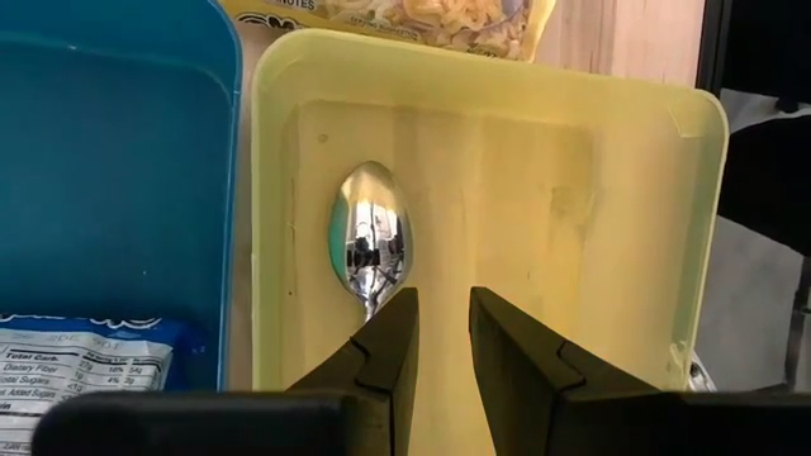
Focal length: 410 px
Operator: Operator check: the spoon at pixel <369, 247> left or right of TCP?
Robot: left
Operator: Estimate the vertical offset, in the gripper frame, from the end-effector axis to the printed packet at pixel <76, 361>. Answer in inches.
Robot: down by 1.5 inches
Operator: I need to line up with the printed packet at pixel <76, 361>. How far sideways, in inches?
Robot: left by 5.1 inches
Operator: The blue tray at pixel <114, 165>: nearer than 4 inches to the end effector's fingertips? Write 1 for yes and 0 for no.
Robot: 0
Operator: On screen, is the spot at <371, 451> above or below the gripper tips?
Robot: below
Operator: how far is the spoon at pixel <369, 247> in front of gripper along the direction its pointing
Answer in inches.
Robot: 2.7 inches
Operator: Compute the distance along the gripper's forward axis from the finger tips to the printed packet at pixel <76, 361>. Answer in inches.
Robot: 0.9 inches
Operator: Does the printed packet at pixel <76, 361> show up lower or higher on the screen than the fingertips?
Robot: lower
